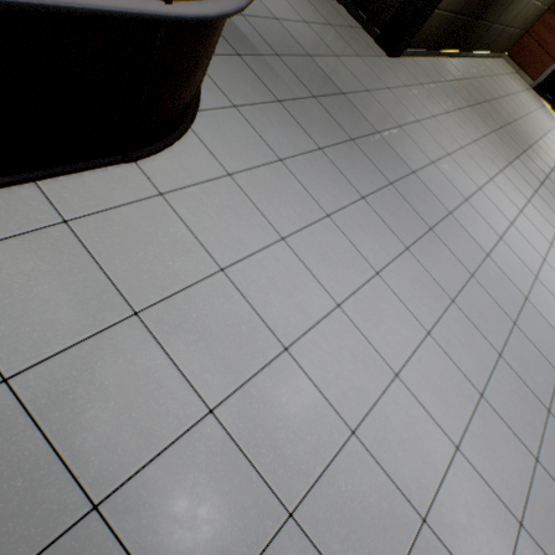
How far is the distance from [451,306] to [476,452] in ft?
3.38

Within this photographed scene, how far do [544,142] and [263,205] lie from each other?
23.1ft

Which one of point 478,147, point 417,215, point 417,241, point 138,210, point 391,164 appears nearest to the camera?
point 138,210

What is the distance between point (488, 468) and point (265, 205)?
195cm

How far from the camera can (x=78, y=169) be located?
5.99 feet

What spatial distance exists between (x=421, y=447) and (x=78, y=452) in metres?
1.59

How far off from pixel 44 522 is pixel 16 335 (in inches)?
23.9

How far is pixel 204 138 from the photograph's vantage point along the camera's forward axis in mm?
2459

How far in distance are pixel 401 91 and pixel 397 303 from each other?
327cm

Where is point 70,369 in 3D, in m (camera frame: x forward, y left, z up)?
(1.38, 0.73, -0.33)

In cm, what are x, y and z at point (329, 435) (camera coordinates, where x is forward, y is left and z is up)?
(176, -24, -72)

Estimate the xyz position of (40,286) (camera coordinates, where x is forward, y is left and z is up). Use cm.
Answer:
(149, 89, -4)

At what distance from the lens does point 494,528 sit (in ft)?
6.34

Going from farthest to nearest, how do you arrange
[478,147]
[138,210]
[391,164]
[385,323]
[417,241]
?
[478,147] → [391,164] → [417,241] → [385,323] → [138,210]

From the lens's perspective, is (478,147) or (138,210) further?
(478,147)

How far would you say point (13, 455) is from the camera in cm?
117

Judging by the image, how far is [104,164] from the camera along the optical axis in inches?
75.5

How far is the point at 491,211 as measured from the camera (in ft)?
13.7

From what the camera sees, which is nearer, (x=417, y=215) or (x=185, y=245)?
(x=185, y=245)

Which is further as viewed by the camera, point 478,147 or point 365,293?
point 478,147

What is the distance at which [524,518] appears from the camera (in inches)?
81.4

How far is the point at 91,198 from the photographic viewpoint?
1821 millimetres

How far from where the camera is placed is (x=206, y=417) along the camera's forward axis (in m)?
1.53
